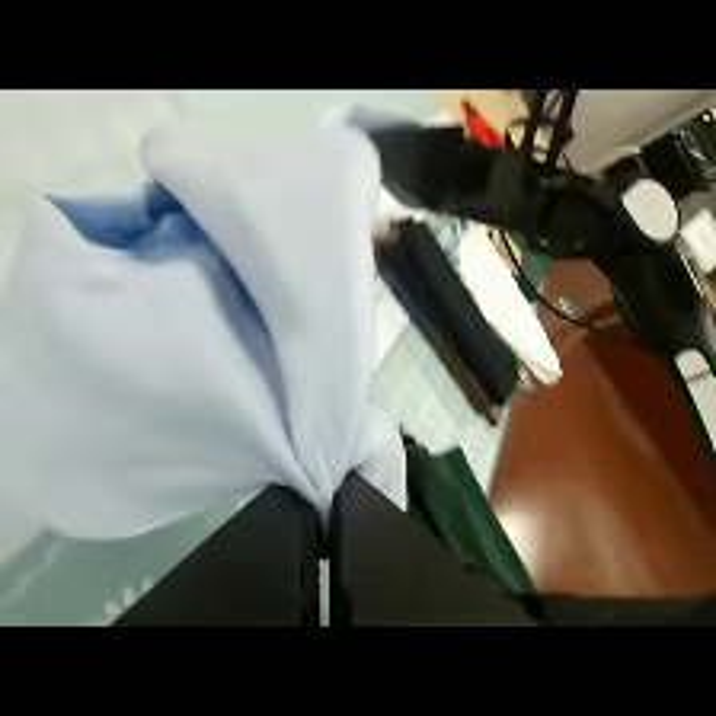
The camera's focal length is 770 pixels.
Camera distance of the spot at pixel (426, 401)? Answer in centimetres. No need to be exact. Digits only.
115
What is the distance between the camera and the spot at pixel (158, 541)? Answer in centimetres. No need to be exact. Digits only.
64
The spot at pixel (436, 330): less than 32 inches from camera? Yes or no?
no
